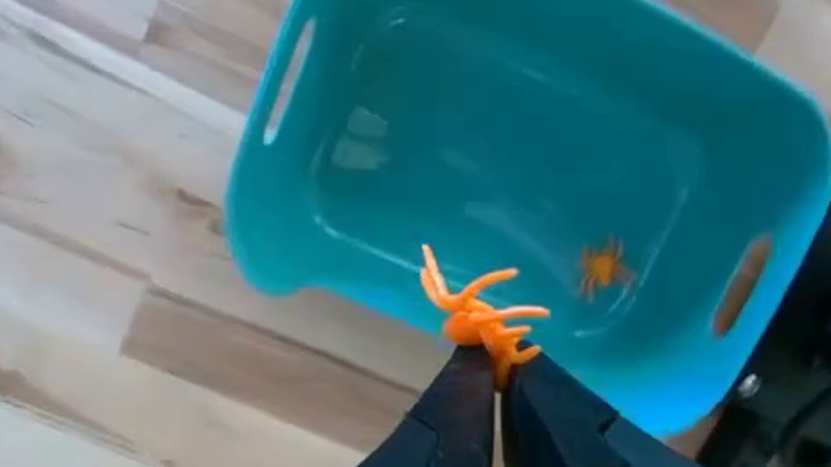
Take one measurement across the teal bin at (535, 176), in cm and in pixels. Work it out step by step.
Physical size ≈ 21.0 cm
Edge pixels: (265, 65), (801, 263)
Apparent size = √((801 − 265)² + (263 − 65)²) = 571 px
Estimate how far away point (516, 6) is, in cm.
23.9
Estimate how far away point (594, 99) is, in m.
0.276
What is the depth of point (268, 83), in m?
0.191
